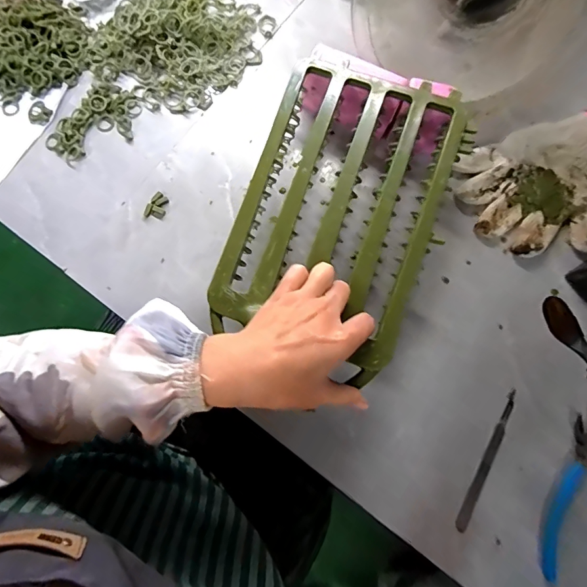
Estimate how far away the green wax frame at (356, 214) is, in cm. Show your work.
Edges: (459, 94), (347, 383)
True size across the view ≈ 29.9 cm
Size in pixels = √((459 − 347)² + (383 − 94)²) = 310 px
Focal length ≈ 400 px
Distance = focal length × true size / size in pixels = 400 × 29.9 / 310 = 38.6 cm
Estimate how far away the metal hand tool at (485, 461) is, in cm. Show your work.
Edges: (515, 390), (458, 531)
True size across the view ≈ 14.9 cm
Size in pixels = √((515 − 458)² + (531 − 390)²) = 152 px
Distance = focal length × true size / size in pixels = 400 × 14.9 / 152 = 39.2 cm
